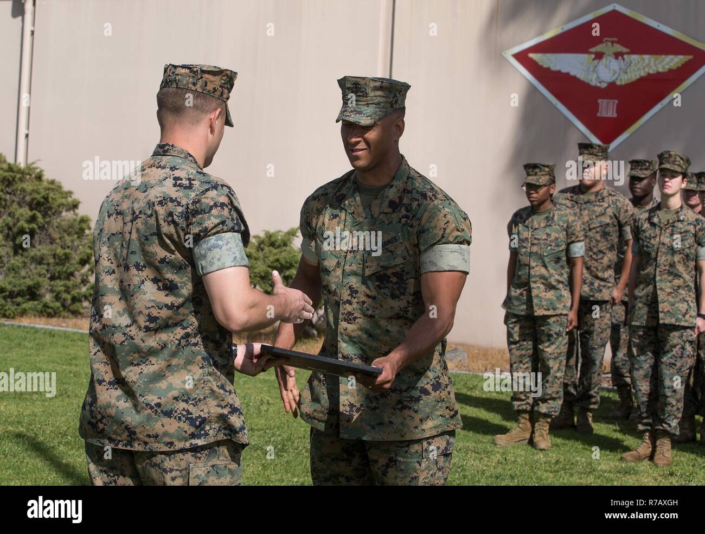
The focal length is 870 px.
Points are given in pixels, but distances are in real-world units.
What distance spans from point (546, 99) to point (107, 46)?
7.02m

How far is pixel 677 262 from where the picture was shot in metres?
7.48

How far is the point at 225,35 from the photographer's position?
44.1ft

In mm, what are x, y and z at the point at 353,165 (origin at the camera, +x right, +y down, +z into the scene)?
(4, -446, 3854)

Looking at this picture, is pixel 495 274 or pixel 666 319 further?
pixel 495 274

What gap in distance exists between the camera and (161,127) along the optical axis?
11.0 ft

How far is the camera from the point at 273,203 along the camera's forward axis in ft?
43.7

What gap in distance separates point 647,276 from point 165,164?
551 centimetres

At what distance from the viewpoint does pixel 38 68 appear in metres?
14.4

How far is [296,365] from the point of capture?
3.40 metres

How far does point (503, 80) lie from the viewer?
490 inches

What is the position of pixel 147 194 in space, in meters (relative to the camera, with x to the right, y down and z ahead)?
(-0.73, -0.26, 3.11)

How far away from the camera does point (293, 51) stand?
1316 cm

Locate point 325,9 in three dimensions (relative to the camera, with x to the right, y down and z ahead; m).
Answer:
(-0.40, -3.84, 13.02)

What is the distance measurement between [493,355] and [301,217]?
8.27 meters

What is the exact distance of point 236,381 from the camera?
9648mm

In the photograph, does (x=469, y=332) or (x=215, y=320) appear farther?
(x=469, y=332)

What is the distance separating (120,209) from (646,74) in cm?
1025

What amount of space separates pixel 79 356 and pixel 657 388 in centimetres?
643

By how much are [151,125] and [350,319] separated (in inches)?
428
